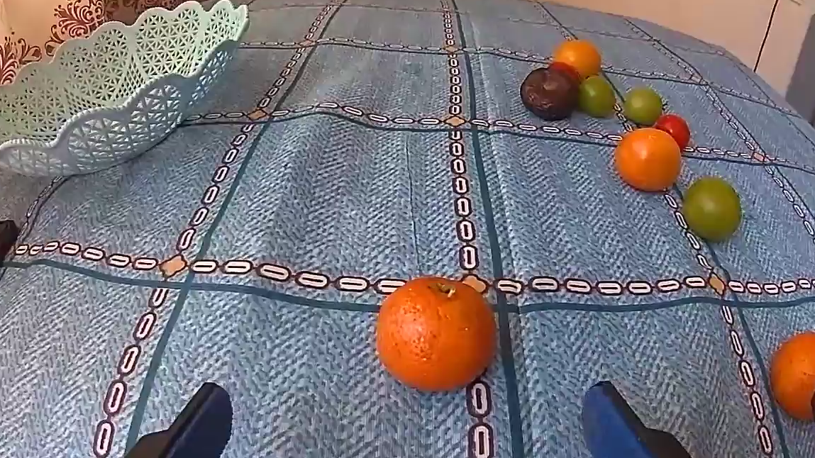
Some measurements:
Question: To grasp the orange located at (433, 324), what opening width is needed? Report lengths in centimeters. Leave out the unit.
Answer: 3.7

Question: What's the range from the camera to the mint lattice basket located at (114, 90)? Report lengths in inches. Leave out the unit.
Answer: 10.8

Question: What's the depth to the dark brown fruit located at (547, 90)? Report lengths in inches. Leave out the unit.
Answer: 10.2

